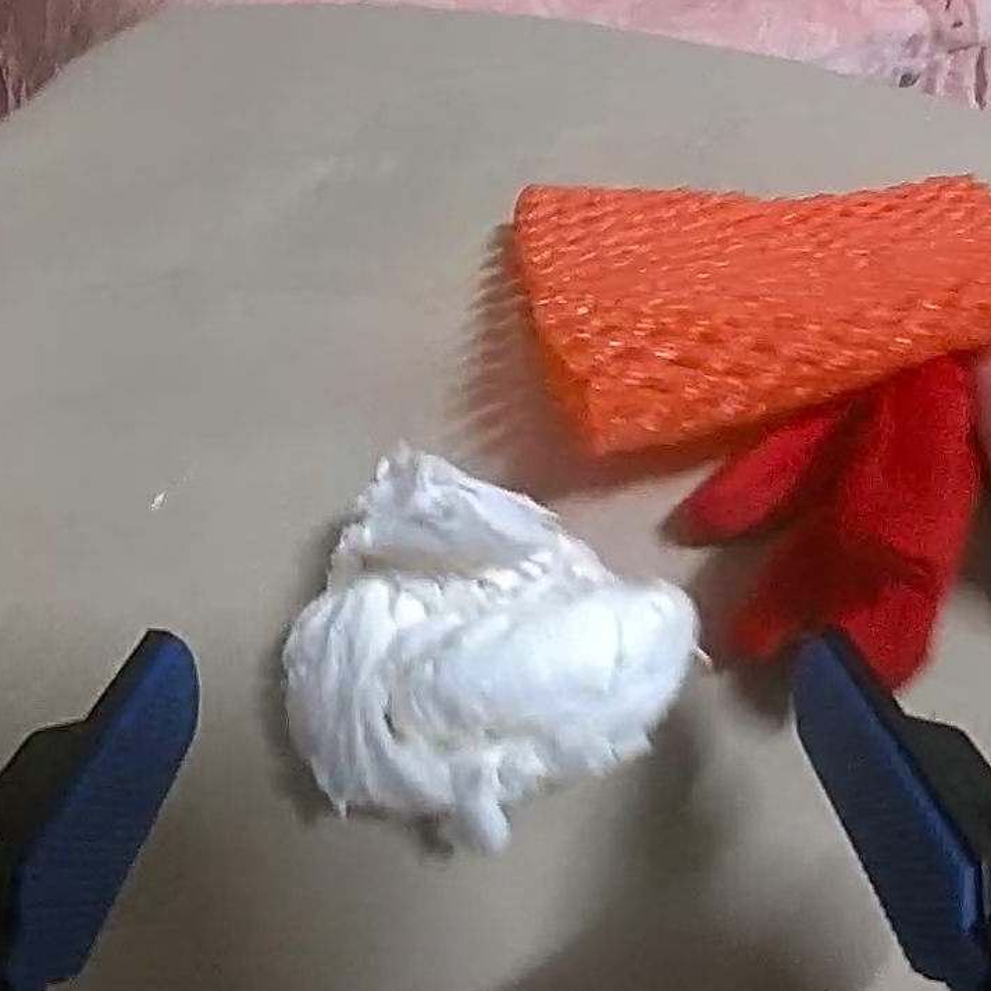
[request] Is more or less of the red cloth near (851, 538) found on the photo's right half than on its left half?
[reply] more
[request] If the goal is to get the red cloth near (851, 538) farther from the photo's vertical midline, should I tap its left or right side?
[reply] left
